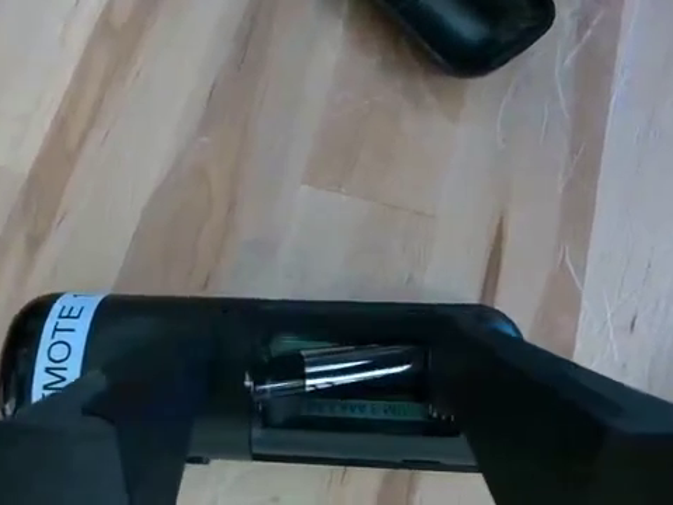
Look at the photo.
(1) How far left/right, up/down and in/out from the fingertips is the battery at (332, 375)?
Solution: 0.0 centimeters right, then 0.8 centimeters down, then 0.6 centimeters back
